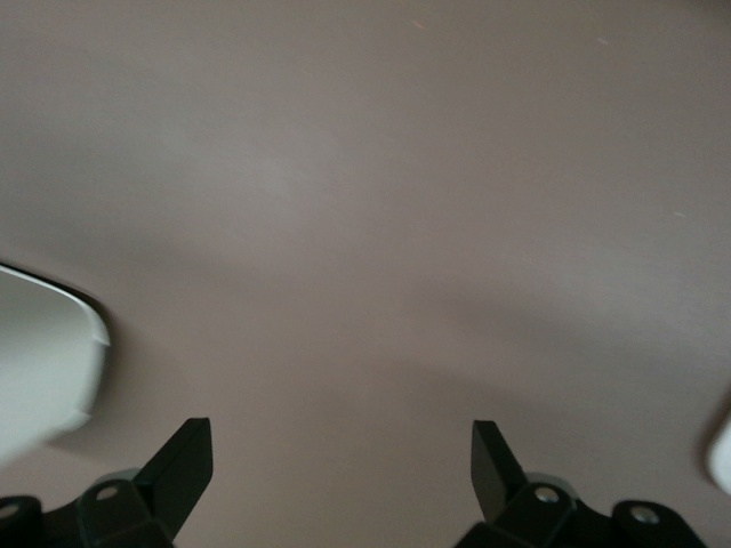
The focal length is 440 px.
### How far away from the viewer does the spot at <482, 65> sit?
377 millimetres

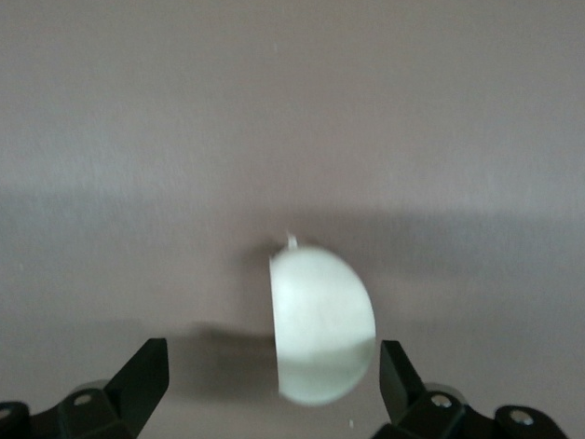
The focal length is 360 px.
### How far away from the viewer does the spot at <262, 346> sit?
175 millimetres

